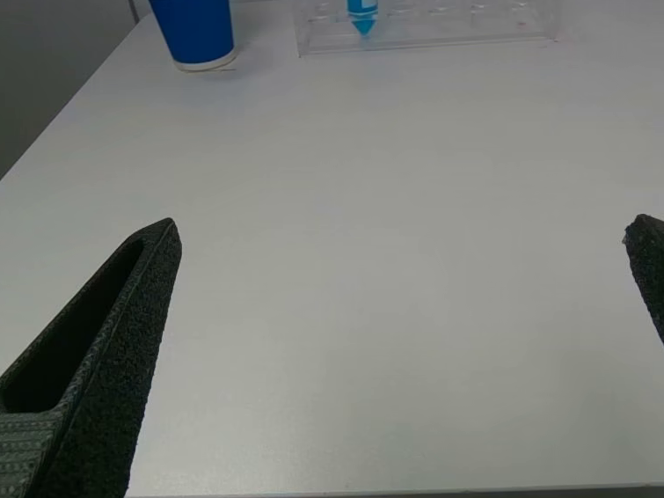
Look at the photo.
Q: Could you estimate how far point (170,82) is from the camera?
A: 0.516 m
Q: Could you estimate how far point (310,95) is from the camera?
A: 0.465 m
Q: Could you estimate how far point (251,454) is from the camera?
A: 0.234 m
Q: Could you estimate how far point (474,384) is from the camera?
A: 0.243 m
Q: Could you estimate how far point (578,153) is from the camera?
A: 0.362 m
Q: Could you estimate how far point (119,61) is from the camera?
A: 0.568 m
